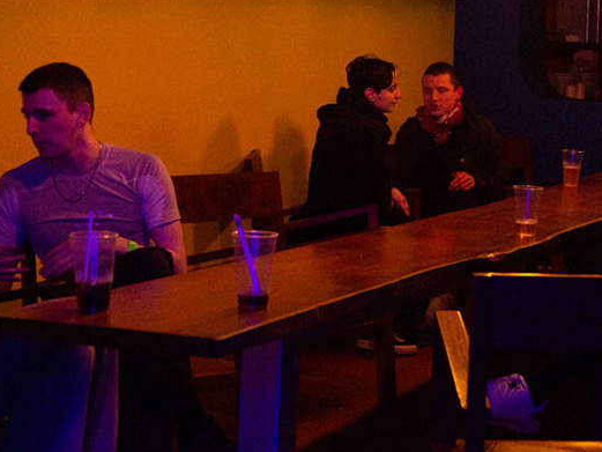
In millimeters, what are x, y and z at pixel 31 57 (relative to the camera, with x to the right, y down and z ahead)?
(-994, -626, 4207)

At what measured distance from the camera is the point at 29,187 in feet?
10.9

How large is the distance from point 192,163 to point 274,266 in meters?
2.26

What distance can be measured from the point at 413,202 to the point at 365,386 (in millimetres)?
776

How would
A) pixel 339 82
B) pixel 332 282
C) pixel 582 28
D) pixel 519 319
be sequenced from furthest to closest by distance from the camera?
pixel 582 28, pixel 339 82, pixel 332 282, pixel 519 319

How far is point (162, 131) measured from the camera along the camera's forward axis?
487 centimetres

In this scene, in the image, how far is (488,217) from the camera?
3.97 metres

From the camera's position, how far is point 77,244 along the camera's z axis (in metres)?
2.35

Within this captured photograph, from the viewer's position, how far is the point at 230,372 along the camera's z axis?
3.37 metres

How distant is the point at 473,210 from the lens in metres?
4.18

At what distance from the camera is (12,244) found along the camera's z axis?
3.35 metres

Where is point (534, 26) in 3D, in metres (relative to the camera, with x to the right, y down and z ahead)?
(1.56, -1.34, 7.39)

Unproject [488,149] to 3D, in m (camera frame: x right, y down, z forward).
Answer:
(0.91, -0.37, 5.39)

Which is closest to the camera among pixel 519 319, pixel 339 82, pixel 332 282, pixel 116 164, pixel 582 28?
pixel 519 319

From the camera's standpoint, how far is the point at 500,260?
3.17 metres

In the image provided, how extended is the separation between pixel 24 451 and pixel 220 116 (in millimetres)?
2783

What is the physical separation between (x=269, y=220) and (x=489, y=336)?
207 centimetres

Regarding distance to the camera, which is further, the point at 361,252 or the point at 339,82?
the point at 339,82

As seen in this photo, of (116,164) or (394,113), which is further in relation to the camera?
(394,113)

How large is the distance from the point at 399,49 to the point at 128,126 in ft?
8.22

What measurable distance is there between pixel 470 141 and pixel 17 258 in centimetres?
288

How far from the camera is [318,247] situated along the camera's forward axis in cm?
319

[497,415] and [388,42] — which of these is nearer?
[497,415]
